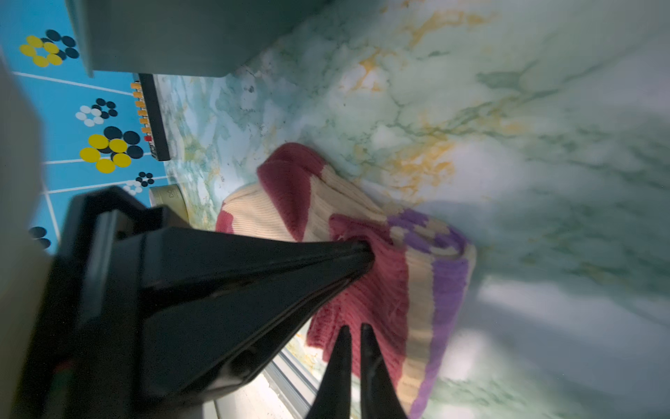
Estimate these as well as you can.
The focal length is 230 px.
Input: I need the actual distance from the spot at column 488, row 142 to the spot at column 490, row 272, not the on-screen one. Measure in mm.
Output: 44 millimetres
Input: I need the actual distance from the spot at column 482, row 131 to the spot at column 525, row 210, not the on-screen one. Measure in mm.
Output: 28 millimetres
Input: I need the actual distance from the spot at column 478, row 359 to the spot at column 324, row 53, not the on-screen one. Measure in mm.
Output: 151 millimetres
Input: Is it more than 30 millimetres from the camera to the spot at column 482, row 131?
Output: yes
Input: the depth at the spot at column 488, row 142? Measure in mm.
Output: 79 millimetres
